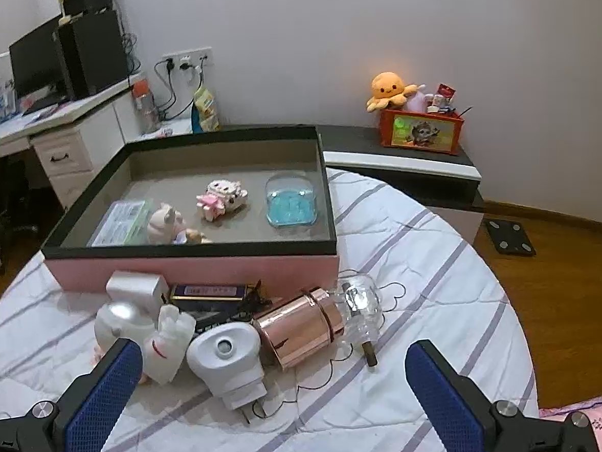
> Does the copper cylinder at (307,323) fail to be nearer the lens than the yellow toy at (389,90)?
no
> If the photo is rotated 90 degrees clockwise, which ends up farther left: the yellow toy at (389,90) or the copper cylinder at (307,323)?
the copper cylinder
